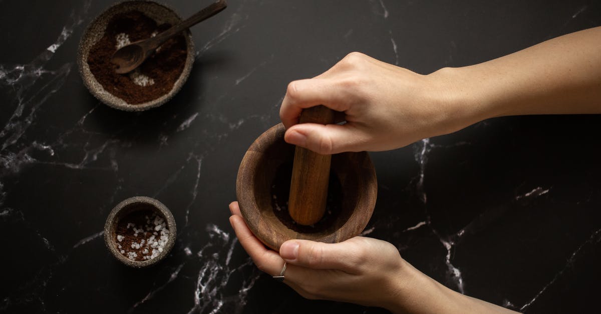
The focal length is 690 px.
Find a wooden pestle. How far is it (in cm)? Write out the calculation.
Pixel: (309, 174)
Endpoints: (304, 224), (319, 105)
Apparent size = √((319 - 304)² + (224 - 105)²) = 120 px
Physical size ≈ 10.1 cm
Depth = focal length · physical size / apparent size = 690 · 10.1 / 120 = 58.1 cm
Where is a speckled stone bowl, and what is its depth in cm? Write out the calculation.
Pixel: (129, 209)
Endpoints: (104, 238), (172, 216)
Apparent size = √((172 - 104)² + (238 - 216)²) = 71 px
Physical size ≈ 6.5 cm
Depth = focal length · physical size / apparent size = 690 · 6.5 / 71 = 63.2 cm
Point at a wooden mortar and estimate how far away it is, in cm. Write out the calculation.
Pixel: (264, 182)
Endpoints: (236, 182), (374, 204)
Apparent size = √((374 - 236)² + (204 - 182)²) = 140 px
Physical size ≈ 12.1 cm
Depth = focal length · physical size / apparent size = 690 · 12.1 / 140 = 59.6 cm
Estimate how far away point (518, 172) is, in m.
0.672
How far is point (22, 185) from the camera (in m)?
0.669
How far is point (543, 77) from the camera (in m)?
0.610
